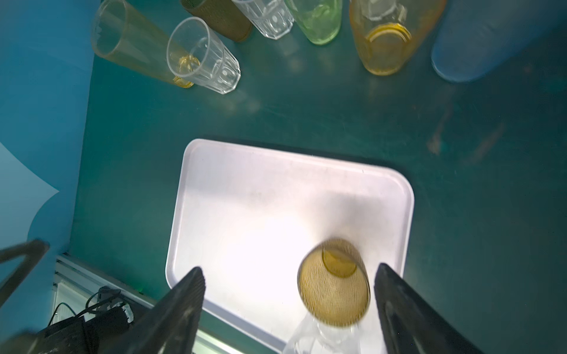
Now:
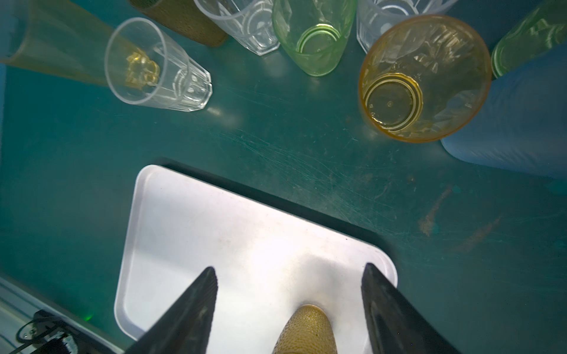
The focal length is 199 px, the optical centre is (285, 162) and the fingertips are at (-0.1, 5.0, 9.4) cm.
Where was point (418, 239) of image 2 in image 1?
[428, 160]
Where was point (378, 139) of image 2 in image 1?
[378, 83]
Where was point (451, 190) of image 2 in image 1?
[452, 109]
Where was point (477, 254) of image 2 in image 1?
[487, 162]
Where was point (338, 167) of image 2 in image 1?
[348, 112]
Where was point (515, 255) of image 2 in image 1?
[524, 155]
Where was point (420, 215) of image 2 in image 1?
[427, 137]
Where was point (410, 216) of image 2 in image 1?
[418, 140]
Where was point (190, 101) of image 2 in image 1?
[224, 82]
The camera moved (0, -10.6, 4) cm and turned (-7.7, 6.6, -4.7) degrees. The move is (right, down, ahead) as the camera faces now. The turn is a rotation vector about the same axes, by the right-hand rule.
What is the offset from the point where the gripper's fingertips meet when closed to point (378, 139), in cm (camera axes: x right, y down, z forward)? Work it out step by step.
Same point in image 1: (378, 83)
Lens distortion: small, but non-square pixels can throw off triangulation
Estimated depth ≈ 23.4 cm
Right of the camera = (x − centre x) × depth / focal length = (378 − 285) × 23.4 / 199 = 10.9 cm
Down from the camera = (y − centre y) × depth / focal length = (139 − 162) × 23.4 / 199 = -2.7 cm
Offset = (right, down, depth) − fingertips = (10.9, -2.7, 23.4) − (-0.1, 5.0, 9.4) = (11.0, -7.7, 14.0) cm
Between the fingers? no
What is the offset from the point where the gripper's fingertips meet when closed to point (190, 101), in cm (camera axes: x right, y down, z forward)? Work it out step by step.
Same point in image 1: (224, 82)
Lens distortion: small
With the camera's turn undone = (224, 82) rotated by (7.7, -6.6, 4.7) degrees = (201, 38)
Shift in y = 38 − 101 = -63 px
Pixels from centre = 38 − 162 = -124 px
Depth = (focal length × move down − pixels from centre × move ahead) / shift = (199 × (-10.6) − (-124) × 4) / (-63) = (-2109.4 − (-496)) / (-63) = -1613.4 / (-63) = 25.6 cm
Right of the camera ≈ -12.3 cm
Down from the camera ≈ -7.4 cm
Offset = (right, down, depth) − fingertips = (-12.3, -7.4, 25.6) − (-0.1, 5.0, 9.4) = (-12.2, -12.4, 16.2) cm
Between the fingers? no
